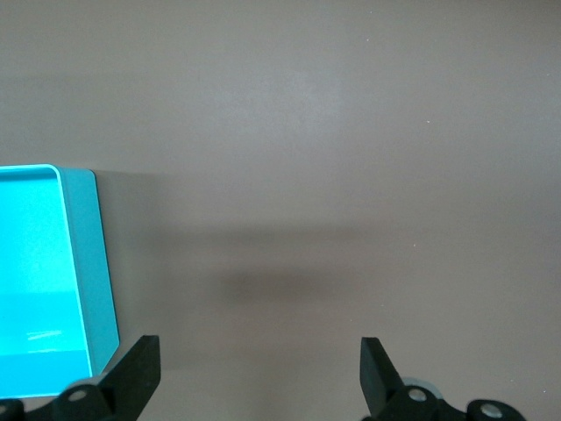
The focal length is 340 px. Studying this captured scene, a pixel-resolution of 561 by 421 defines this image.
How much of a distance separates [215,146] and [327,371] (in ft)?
1.39

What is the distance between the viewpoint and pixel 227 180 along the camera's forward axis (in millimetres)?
529

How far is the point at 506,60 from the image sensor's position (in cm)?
50.5

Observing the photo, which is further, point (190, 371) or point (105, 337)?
point (190, 371)

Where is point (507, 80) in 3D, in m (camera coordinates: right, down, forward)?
(0.341, -0.203, 0.510)

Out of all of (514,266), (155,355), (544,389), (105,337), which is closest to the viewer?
(155,355)

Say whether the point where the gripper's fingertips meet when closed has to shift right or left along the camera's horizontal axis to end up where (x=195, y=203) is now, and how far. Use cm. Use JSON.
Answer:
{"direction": "left", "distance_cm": 12.7}

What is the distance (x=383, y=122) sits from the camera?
0.52 metres

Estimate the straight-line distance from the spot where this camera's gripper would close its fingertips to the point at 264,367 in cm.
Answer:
46.7

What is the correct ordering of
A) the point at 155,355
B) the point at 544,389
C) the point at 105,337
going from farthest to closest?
the point at 544,389
the point at 105,337
the point at 155,355

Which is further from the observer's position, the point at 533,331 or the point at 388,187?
the point at 533,331

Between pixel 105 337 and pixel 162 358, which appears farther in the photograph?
pixel 162 358

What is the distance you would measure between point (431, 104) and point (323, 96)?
165 millimetres

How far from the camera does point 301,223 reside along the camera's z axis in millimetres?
543

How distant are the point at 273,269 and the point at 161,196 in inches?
8.34

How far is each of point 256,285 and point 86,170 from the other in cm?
31.5

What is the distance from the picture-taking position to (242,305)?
564 mm

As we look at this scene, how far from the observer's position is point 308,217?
0.54 m

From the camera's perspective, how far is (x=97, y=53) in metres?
0.49

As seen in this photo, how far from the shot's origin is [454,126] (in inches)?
20.49

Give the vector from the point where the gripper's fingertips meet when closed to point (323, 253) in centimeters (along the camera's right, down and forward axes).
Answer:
(7.5, 0.2, 38.7)

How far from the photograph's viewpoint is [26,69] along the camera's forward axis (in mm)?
498

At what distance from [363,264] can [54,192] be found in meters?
0.50

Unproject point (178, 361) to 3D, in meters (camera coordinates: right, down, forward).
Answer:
(-0.180, 0.253, 0.580)

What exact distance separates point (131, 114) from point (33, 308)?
0.36m

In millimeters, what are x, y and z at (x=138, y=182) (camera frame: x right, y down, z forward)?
(-225, -49, 528)

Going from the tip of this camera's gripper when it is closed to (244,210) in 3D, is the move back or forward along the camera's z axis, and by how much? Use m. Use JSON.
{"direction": "forward", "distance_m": 0.373}
